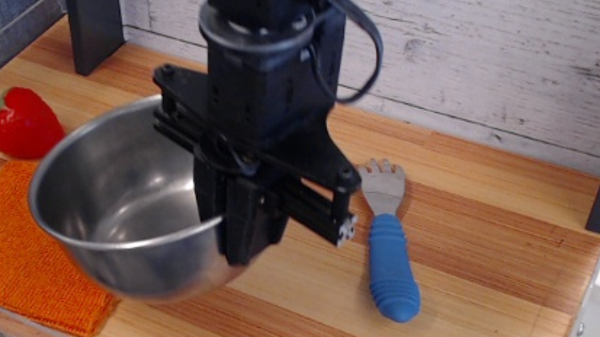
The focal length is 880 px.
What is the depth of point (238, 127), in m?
0.324
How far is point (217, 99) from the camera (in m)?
0.325
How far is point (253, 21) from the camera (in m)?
0.290
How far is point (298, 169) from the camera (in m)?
0.316
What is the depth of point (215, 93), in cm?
32.4
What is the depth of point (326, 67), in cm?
32.6
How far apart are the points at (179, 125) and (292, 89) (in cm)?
6.4
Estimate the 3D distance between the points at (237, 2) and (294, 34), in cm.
2.1
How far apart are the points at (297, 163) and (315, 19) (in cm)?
5.0
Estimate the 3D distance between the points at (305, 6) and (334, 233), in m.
0.082
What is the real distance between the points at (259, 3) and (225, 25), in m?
0.016
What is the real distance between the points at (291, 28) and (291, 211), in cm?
7.3
